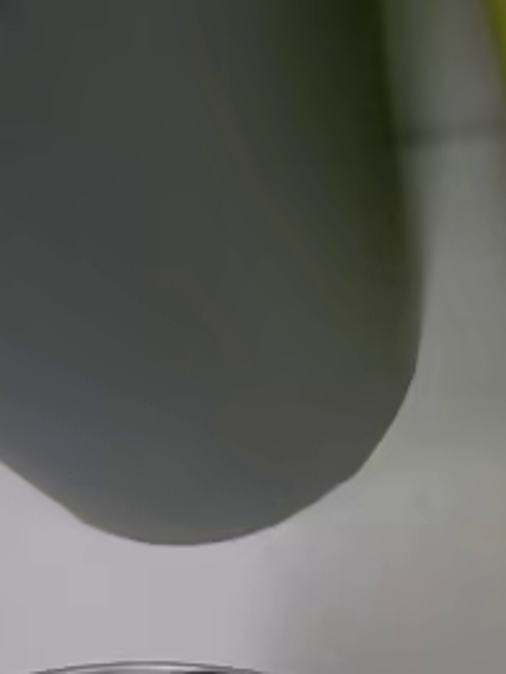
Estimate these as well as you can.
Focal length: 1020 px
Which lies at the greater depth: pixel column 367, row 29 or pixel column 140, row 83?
Pixel column 367, row 29 is farther.

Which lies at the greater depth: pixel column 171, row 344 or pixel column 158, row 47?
Pixel column 171, row 344 is farther.

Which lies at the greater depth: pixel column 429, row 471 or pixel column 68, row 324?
Pixel column 429, row 471 is farther.

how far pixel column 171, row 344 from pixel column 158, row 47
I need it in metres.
0.083 metres

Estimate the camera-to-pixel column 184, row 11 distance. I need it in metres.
0.186 metres, roughly.

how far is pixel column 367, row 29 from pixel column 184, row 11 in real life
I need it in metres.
It's about 0.076 metres.

